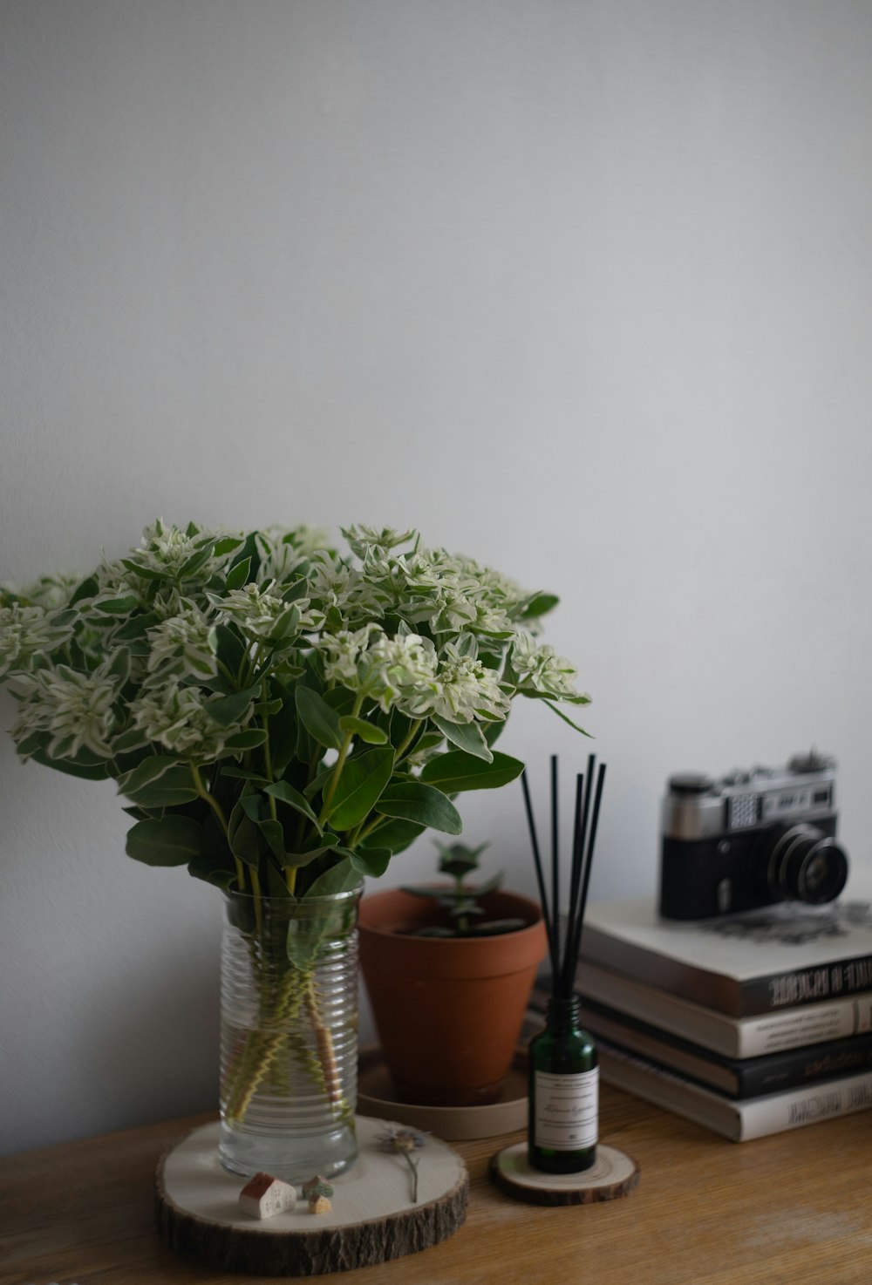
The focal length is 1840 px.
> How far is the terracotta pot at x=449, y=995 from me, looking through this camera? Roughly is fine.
The distance between the lens and the terracotta pot at x=449, y=995 is 1068 mm.
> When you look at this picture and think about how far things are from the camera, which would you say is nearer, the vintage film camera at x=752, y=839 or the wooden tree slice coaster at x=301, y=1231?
For the vintage film camera at x=752, y=839 versus the wooden tree slice coaster at x=301, y=1231, closer to the camera is the wooden tree slice coaster.
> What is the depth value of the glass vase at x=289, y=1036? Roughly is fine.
Looking through the camera, the glass vase at x=289, y=1036 is about 969 mm away.
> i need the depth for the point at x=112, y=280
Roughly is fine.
Measured from the camera, the point at x=112, y=280 is 1082 mm away.
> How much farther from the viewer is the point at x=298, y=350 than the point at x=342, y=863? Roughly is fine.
With the point at x=342, y=863 set to zero depth, the point at x=298, y=350 sits at 188 mm.
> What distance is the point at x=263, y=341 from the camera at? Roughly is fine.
The point at x=263, y=341 appears at a camera distance of 1133 mm.
